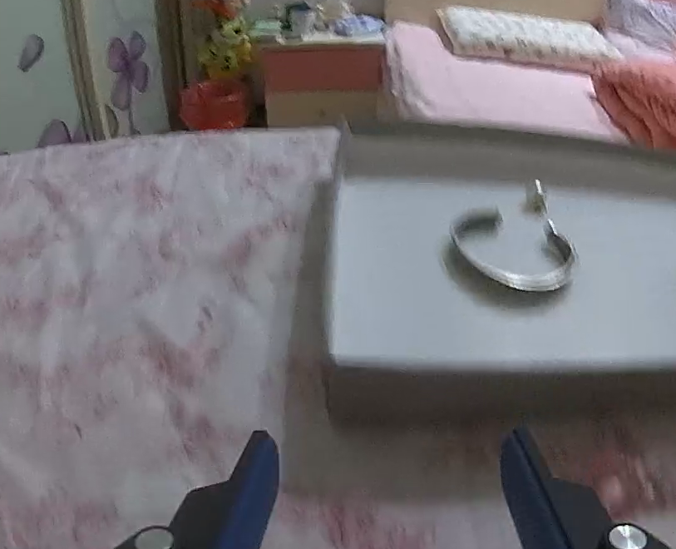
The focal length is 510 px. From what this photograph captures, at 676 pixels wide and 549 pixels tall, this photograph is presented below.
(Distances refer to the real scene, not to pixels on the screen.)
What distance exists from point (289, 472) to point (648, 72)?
139.9cm

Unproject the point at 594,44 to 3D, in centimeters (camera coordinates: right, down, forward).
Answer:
(92.8, -88.9, 160.8)

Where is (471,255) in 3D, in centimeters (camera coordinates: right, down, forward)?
(6.5, -1.0, 24.4)

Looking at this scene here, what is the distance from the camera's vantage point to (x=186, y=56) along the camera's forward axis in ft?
6.638

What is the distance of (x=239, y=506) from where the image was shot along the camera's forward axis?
0.286 feet

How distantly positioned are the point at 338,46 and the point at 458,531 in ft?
6.062

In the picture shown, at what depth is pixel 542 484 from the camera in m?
0.086

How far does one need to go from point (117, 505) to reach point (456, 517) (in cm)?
11.9

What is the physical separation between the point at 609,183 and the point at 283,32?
1.763m

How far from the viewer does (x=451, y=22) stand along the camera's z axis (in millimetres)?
1715

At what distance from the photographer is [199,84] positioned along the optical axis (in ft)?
6.249

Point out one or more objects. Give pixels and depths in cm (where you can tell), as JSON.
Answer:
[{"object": "silver open bangle", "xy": [510, 262]}, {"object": "grey tray", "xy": [602, 374], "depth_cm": 16.1}, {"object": "pink floral cloth", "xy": [45, 308], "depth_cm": 23.7}]

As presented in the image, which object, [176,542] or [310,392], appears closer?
[176,542]

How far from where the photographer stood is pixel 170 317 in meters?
0.231

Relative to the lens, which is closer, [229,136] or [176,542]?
[176,542]

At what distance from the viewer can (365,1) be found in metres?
1.946

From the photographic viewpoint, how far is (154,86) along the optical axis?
184.2 cm

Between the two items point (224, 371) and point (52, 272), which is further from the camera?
point (52, 272)
